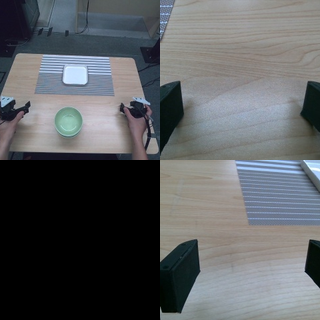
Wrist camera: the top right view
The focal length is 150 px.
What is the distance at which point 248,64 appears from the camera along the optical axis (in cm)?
12.0

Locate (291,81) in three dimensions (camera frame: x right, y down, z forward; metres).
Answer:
(0.040, 0.001, 0.115)

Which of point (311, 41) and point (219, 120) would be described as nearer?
point (219, 120)

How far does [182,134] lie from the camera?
0.09 m

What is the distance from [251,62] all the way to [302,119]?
0.06 meters

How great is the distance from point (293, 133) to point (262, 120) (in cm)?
2.1

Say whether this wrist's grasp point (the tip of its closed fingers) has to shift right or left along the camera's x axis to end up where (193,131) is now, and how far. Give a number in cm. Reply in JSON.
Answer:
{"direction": "left", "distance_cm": 3.2}

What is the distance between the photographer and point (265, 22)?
0.473 ft

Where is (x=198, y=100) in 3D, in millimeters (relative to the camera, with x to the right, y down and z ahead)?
(-30, 15, 103)

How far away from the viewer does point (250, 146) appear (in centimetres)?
9.1

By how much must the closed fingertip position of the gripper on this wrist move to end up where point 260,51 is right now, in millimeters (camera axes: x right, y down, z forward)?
(16, -31, 14)

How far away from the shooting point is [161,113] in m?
0.06

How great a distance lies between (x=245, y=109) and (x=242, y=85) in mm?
18

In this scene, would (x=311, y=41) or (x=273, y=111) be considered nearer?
(x=273, y=111)

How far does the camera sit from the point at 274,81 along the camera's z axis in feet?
0.37

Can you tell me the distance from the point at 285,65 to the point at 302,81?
18 millimetres

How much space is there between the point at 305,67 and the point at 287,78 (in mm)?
20

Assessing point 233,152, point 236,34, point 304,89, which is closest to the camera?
point 233,152

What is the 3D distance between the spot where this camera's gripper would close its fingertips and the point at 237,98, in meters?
0.01

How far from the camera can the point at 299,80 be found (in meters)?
0.12

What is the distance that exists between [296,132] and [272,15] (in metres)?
0.11

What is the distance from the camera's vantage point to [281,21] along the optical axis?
0.15m

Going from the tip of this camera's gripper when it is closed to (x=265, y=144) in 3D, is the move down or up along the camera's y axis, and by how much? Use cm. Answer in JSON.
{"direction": "down", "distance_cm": 3.4}

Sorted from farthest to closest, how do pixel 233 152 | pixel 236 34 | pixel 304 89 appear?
pixel 236 34 > pixel 304 89 > pixel 233 152

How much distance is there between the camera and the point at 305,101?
8.7 cm

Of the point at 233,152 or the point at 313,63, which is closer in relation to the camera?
the point at 233,152

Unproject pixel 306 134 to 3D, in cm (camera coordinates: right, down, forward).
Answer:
(4.3, 3.5, 9.7)
